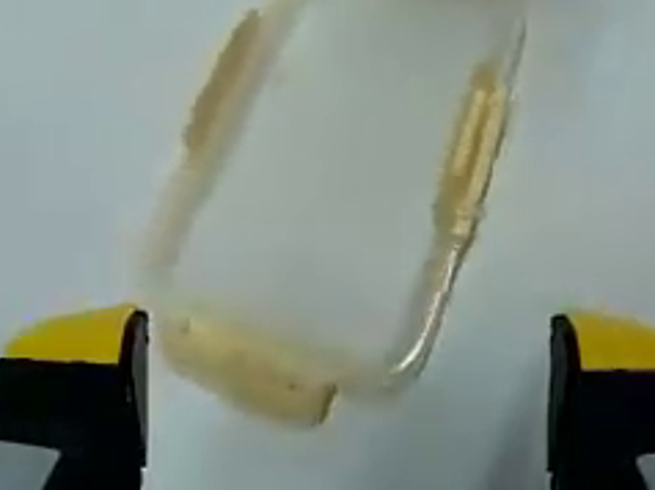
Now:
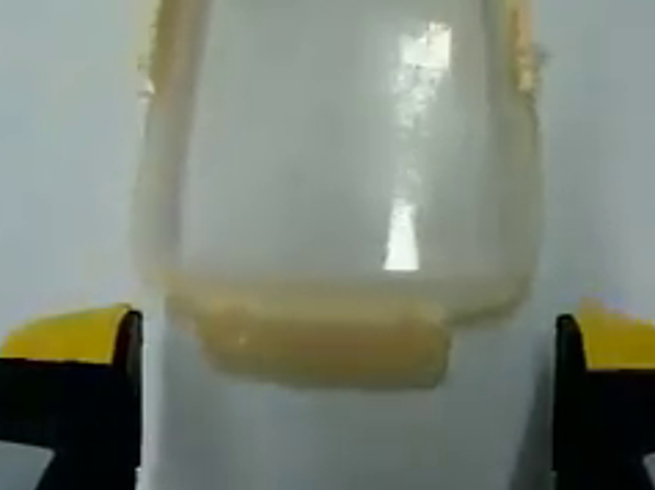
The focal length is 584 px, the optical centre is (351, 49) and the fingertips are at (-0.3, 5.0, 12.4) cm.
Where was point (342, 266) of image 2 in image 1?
[281, 323]
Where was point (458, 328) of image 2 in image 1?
[342, 396]
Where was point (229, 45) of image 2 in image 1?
[259, 140]
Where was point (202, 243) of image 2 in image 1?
[187, 280]
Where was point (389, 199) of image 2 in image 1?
[335, 285]
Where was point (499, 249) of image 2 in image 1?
[397, 343]
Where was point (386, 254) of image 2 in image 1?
[316, 324]
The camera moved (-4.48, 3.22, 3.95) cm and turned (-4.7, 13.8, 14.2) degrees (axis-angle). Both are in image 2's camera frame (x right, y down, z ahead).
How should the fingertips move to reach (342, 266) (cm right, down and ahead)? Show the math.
Match in image 1: (281, 323)
Lens distortion: large, but it has little effect on this depth
Corrected for the turn = (281, 323) rotated by (4.7, -13.8, -14.2) degrees = (204, 304)
Parallax in x = 204 − 342 = -138 px
Pixels from centre = 204 − 351 = -147 px
Depth = (focal length × move right − pixels from centre × move ahead) / parallax = (584 × (-4.48) − (-147) × 3.95) / (-138) = (-2616.32 − (-580.65)) / (-138) = -2035.67 / (-138) = 14.8 cm
Right of the camera ≈ -0.2 cm
Down from the camera ≈ 5.8 cm
Offset = (right, down, depth) − fingertips = (-0.2, 5.8, 14.8) − (-0.3, 5.0, 12.4) = (0.1, 0.8, 2.4) cm
Between the fingers? no
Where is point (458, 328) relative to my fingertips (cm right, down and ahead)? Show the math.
Match in image 1: (342, 396)
Lens distortion: large, but it has little effect on this depth
Corrected for the turn = (342, 396) rotated by (4.7, -13.8, -14.2) degrees = (282, 348)
Parallax in x = 282 − 458 = -176 px
Pixels from centre = 282 − 351 = -69 px
Depth = (focal length × move right − pixels from centre × move ahead) / parallax = (584 × (-4.48) − (-69) × 3.95) / (-176) = (-2616.32 − (-272.55)) / (-176) = -2343.77 / (-176) = 13.3 cm
Right of the camera ≈ 2.7 cm
Down from the camera ≈ 7.0 cm
Offset = (right, down, depth) − fingertips = (2.7, 7.0, 13.3) − (-0.3, 5.0, 12.4) = (3.0, 2.0, 0.9) cm
Between the fingers? no
